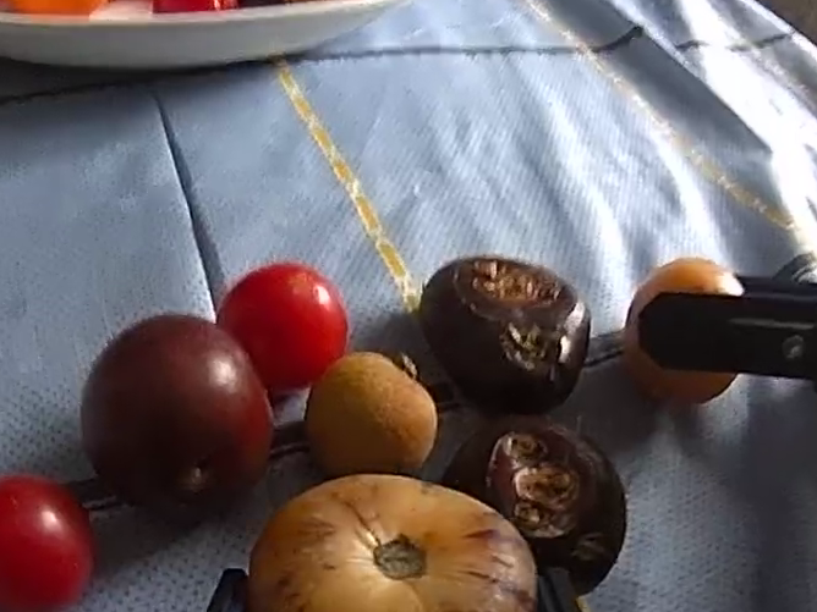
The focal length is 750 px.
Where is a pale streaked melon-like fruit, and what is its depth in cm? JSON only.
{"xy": [394, 597], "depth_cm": 10.7}
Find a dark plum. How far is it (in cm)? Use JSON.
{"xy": [174, 402], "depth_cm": 13.0}
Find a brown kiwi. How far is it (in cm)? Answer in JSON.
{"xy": [369, 414], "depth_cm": 15.0}
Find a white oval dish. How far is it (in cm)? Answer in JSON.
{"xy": [171, 36], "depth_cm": 21.4}
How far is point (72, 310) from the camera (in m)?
0.18
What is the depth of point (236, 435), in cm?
13.7
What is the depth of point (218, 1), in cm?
23.4
